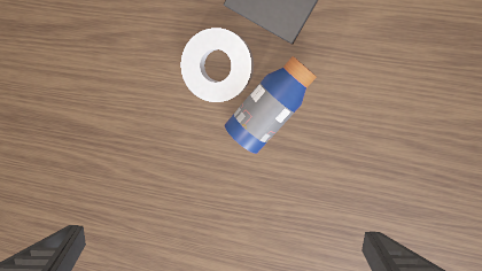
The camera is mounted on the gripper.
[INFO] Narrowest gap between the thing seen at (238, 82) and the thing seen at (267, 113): 0.9 cm
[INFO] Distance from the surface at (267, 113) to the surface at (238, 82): 4.8 cm
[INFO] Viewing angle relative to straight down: 14 degrees
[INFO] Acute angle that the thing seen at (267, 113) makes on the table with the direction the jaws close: 51 degrees
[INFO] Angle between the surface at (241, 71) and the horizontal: 0 degrees
